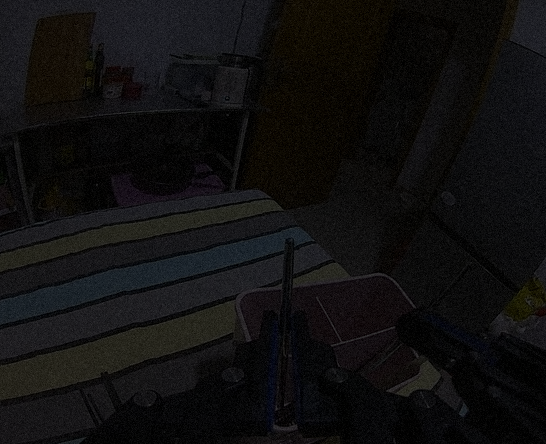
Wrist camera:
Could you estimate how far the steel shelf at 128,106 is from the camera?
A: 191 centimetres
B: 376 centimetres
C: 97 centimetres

C: 97 centimetres

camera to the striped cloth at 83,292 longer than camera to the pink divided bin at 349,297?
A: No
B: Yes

B: Yes

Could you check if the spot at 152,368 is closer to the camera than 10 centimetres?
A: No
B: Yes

A: No

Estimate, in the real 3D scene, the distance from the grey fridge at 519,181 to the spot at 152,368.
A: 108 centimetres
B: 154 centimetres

A: 108 centimetres

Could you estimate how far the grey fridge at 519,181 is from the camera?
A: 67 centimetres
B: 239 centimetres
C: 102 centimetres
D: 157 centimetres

A: 67 centimetres

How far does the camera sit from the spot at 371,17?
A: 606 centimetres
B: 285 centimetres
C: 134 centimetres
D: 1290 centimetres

C: 134 centimetres

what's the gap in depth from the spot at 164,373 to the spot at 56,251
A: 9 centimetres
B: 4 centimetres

A: 9 centimetres

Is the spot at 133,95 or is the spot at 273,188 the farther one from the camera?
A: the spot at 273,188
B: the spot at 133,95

A: the spot at 273,188

